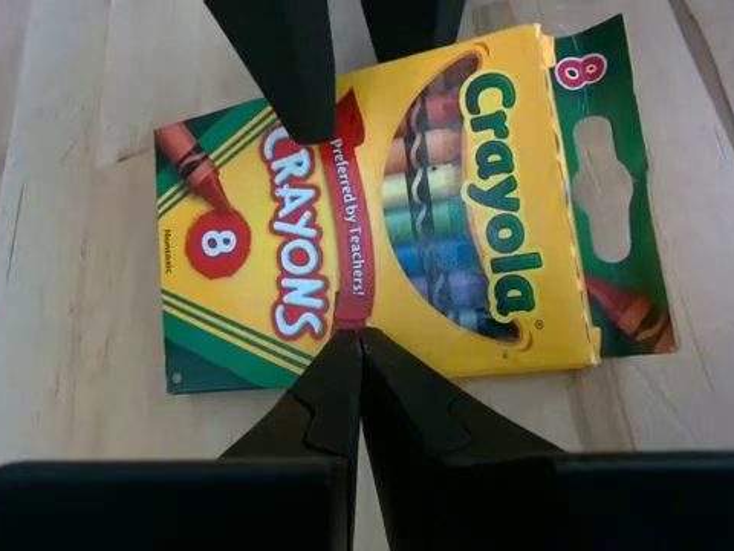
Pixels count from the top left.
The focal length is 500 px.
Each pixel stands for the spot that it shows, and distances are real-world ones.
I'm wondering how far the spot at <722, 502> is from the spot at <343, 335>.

They're about 0.073 m apart.

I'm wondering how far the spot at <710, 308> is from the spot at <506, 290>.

They're about 0.035 m apart.

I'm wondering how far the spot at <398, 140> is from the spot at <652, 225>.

They're about 0.051 m apart.

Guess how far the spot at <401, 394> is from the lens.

That's 0.078 m.

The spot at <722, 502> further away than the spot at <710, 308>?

nope

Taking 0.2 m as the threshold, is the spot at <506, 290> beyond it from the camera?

nope

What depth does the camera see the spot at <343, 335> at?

The camera is 0.105 m from the spot at <343, 335>.

